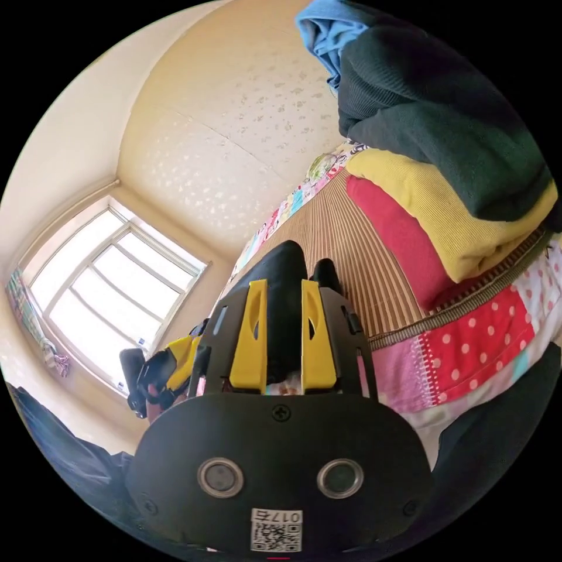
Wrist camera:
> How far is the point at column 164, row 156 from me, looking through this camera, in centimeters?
I'd estimate 126.4cm.
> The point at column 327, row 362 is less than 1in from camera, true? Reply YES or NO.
NO
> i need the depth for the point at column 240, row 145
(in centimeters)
It's about 120.6cm away.
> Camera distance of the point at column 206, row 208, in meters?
Approximately 1.726m.
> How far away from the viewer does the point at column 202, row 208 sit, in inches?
It's about 68.1in away.
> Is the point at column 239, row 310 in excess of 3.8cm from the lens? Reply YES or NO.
YES
